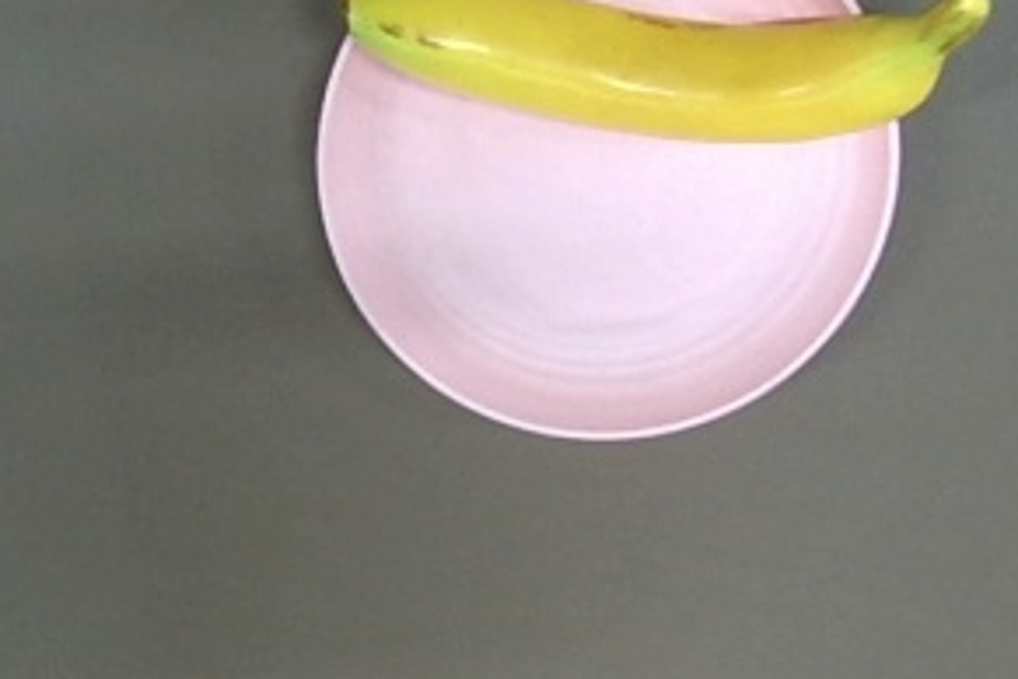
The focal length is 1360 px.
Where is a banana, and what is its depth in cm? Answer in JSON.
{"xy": [557, 57], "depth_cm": 42.6}
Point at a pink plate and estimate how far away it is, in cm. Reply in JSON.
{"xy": [589, 285], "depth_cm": 49.2}
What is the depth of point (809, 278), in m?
0.481
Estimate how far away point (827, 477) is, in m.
0.520
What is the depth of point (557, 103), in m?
0.435
